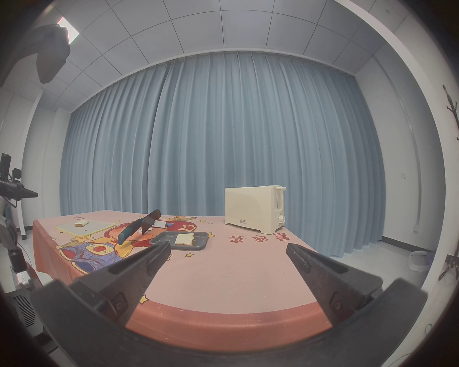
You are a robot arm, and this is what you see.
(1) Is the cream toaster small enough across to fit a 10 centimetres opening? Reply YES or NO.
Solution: NO
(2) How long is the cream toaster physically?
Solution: 23.6 centimetres
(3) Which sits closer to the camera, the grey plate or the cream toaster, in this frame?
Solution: The grey plate
